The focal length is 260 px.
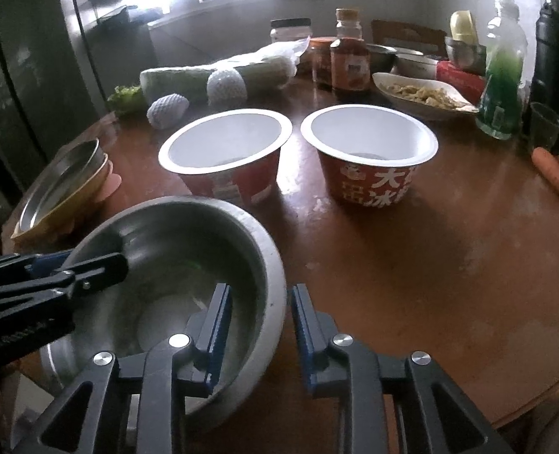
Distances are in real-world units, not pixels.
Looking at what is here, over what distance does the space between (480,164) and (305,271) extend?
0.819 ft

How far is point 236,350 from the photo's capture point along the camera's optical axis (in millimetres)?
126

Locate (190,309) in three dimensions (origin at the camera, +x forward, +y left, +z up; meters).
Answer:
(0.148, 0.055, -0.052)

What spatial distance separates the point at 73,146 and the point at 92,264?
0.50m

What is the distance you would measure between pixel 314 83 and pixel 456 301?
1.427ft

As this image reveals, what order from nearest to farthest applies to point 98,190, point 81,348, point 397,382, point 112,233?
point 397,382 → point 81,348 → point 112,233 → point 98,190

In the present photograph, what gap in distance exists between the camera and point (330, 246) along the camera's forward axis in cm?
17.7

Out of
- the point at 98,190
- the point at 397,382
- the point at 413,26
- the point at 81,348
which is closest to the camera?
the point at 397,382

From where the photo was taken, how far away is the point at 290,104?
0.37 meters

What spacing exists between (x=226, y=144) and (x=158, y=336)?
18.4 centimetres

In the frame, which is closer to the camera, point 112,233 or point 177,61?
point 112,233

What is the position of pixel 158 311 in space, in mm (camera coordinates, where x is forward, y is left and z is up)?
(148, 77, -55)

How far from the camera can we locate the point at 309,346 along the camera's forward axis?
0.262 feet

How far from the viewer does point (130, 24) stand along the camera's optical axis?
26.85 inches

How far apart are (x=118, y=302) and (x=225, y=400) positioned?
0.11 metres

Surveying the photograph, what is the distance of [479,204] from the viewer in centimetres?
18.8

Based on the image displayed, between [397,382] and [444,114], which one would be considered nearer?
[397,382]

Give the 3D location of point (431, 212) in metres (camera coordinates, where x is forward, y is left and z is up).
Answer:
(0.188, -0.126, 0.011)

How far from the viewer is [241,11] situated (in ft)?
3.23

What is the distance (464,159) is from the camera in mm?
239

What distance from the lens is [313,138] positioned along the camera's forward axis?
0.18m

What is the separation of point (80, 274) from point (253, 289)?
9.8 centimetres

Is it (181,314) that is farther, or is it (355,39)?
(355,39)
